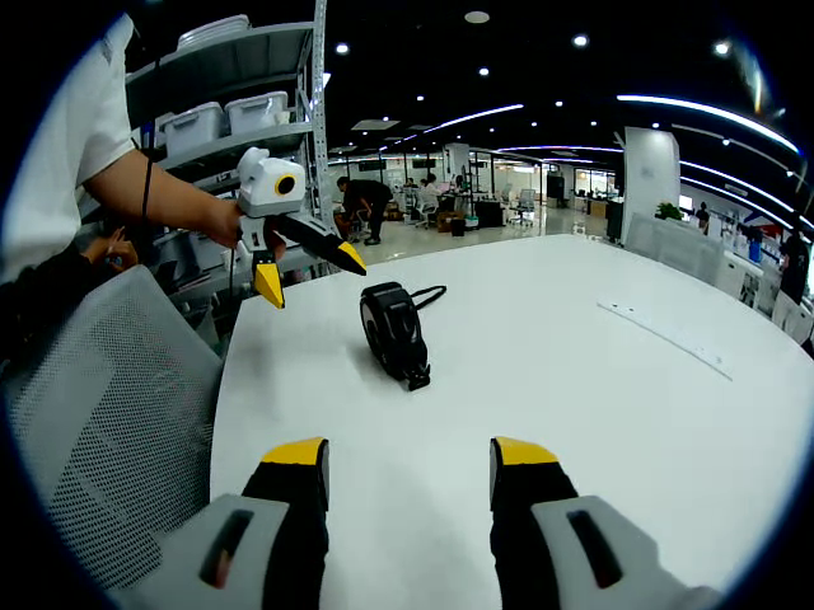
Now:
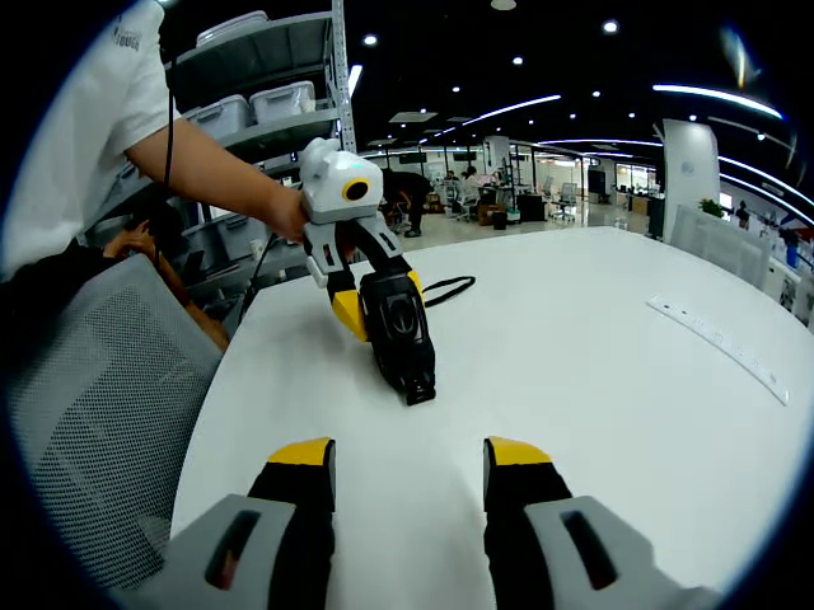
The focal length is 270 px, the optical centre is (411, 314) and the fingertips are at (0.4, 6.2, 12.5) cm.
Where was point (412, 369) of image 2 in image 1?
[411, 363]
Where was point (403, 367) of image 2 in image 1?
[402, 362]
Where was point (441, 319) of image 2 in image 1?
[425, 323]
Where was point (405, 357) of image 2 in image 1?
[403, 354]
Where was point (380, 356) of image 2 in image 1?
[384, 354]
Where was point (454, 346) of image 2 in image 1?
[435, 348]
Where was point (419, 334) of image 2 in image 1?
[414, 335]
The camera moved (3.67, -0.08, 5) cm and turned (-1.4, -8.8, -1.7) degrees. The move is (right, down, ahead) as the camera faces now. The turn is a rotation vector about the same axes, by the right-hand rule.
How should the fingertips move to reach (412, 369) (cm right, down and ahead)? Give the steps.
Match in image 1: (411, 363)
Lens distortion: small
With the camera's turn undone = (411, 363) rotated by (1.4, 8.8, 1.7) degrees = (451, 357)
Parallax in x = 451 - 412 = 39 px
Pixels from centre = 451 - 411 = 40 px
Depth = (focal length * move right - pixels from centre * move ahead) / parallax = (270 * 3.67 - 40 * 5) / 39 = (990.9 - 200) / 39 = 790.9 / 39 = 20.3 cm
Right of the camera = (x - centre x) * depth / focal length = (412 - 411) * 20.3 / 270 = 0.1 cm
Down from the camera = (y - centre y) * depth / focal length = (369 - 314) * 20.3 / 270 = 4.1 cm
Offset = (right, down, depth) - fingertips = (0.1, 4.1, 20.3) - (0.4, 6.2, 12.5) = (-0.3, -2.1, 7.8) cm
Between the fingers? no
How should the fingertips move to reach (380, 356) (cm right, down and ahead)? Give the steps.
Match in image 1: (384, 354)
Lens distortion: small
With the camera's turn undone = (384, 354) rotated by (1.4, 8.8, 1.7) degrees = (425, 347)
Parallax in x = 425 - 380 = 45 px
Pixels from centre = 425 - 411 = 14 px
Depth = (focal length * move right - pixels from centre * move ahead) / parallax = (270 * 3.67 - 14 * 5) / 45 = (990.9 - 70) / 45 = 920.9 / 45 = 20.5 cm
Right of the camera = (x - centre x) * depth / focal length = (380 - 411) * 20.5 / 270 = -2.4 cm
Down from the camera = (y - centre y) * depth / focal length = (356 - 314) * 20.5 / 270 = 3.2 cm
Offset = (right, down, depth) - fingertips = (-2.4, 3.2, 20.5) - (0.4, 6.2, 12.5) = (-2.8, -3.0, 8.0) cm
Between the fingers? no
